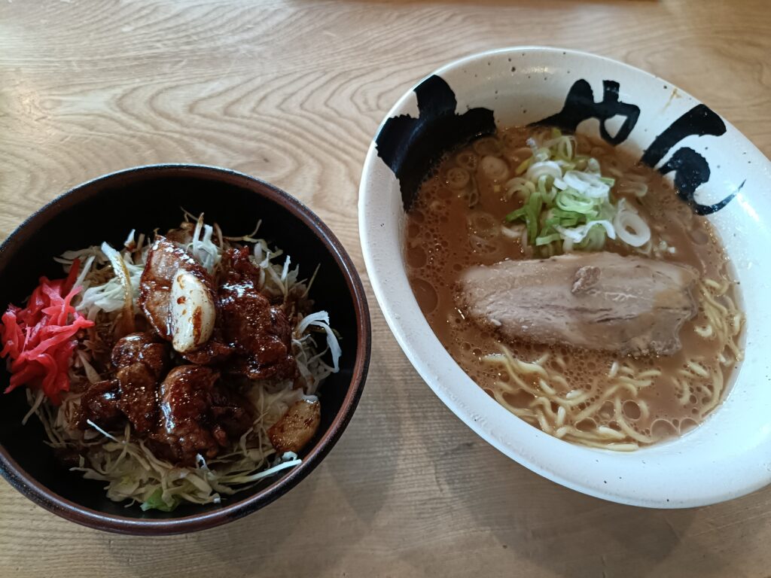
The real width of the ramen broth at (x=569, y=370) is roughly 170 mm.
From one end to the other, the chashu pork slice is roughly 111 mm.
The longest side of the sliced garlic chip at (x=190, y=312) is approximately 29 mm.
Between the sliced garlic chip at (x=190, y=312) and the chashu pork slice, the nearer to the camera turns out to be the sliced garlic chip.
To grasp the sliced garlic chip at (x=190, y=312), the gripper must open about 16 mm.
